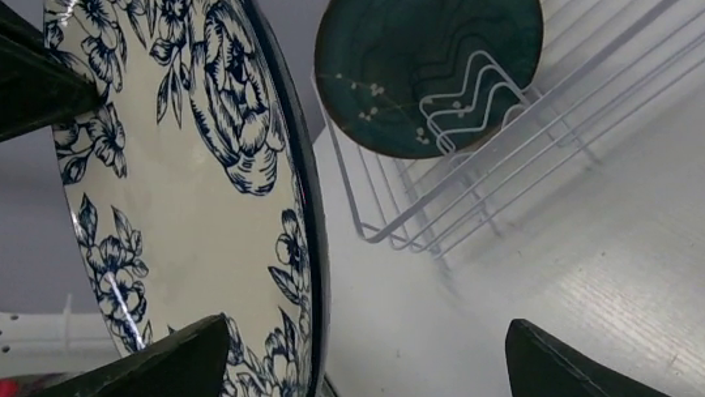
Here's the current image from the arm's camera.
the dark teal plate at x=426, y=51 camera depth:
46.7 cm
lateral move to align with the dark teal plate:
right: 4.1 cm
